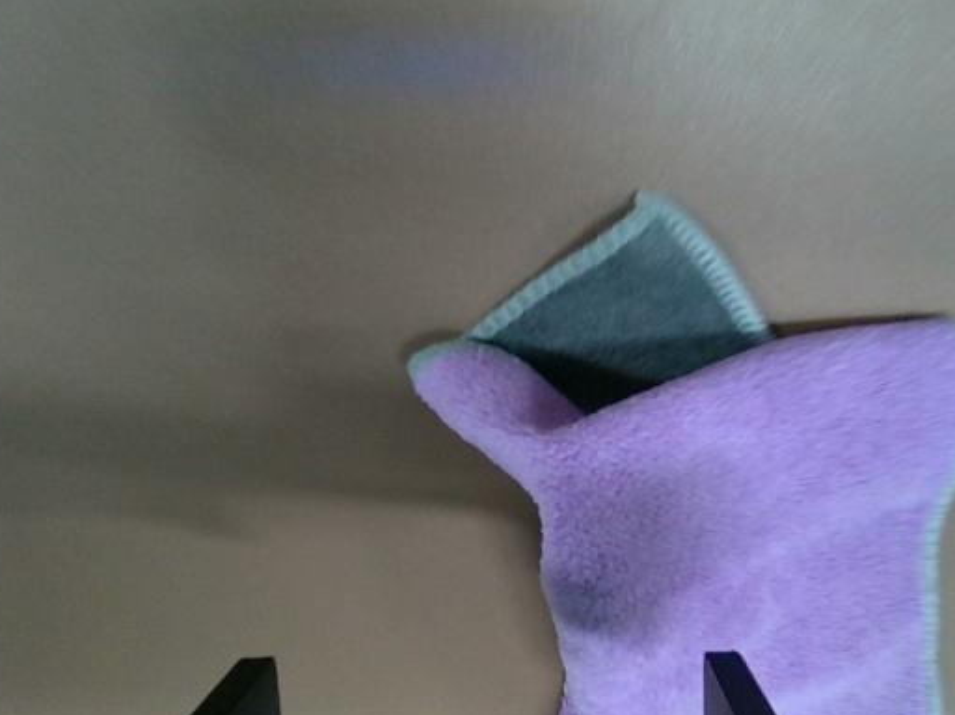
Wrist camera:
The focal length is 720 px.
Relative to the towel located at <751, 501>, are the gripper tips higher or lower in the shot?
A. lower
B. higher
A
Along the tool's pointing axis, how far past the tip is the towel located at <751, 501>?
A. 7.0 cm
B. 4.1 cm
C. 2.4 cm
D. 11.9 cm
C
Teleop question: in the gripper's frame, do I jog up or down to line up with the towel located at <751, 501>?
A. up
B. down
A
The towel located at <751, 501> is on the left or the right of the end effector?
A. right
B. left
A
